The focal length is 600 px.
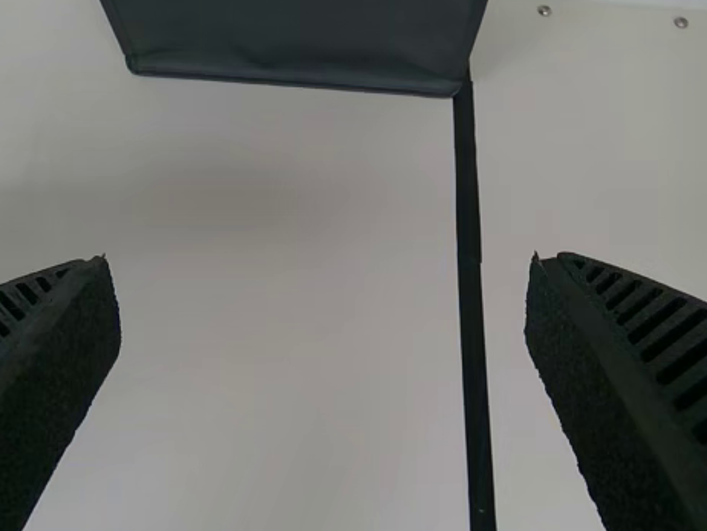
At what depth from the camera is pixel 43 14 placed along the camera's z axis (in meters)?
0.542

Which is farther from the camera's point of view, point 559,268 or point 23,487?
point 559,268

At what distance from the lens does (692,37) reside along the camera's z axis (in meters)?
0.581

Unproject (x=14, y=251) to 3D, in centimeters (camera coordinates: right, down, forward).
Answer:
(-25.6, -1.1, 45.7)

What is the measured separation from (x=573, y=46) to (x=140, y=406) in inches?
19.49

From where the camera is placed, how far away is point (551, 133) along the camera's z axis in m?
0.526

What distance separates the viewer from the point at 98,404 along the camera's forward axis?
41.8 centimetres

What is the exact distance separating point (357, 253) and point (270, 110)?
152 mm

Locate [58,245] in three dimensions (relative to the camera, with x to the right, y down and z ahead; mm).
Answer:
(-225, -15, 461)

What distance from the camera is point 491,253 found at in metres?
0.479

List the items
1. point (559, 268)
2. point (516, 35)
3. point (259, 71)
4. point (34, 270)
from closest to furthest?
1. point (559, 268)
2. point (34, 270)
3. point (259, 71)
4. point (516, 35)

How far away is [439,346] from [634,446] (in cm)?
37.8

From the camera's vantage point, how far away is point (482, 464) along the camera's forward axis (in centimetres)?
42.0

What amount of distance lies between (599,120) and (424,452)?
33.4 centimetres

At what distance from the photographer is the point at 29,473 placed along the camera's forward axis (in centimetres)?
8.5

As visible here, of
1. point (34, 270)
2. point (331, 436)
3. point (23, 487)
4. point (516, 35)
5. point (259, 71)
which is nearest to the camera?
point (23, 487)

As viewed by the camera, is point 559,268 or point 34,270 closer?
point 559,268

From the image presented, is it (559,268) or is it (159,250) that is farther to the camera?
(159,250)

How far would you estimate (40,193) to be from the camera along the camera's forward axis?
1.560 feet

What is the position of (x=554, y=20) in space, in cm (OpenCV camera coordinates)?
(19.9, -24.2, 57.6)

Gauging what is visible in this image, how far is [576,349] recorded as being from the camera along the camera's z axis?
92 mm

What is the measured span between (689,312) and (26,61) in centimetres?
58.0

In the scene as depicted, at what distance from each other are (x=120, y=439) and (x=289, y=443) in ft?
0.373
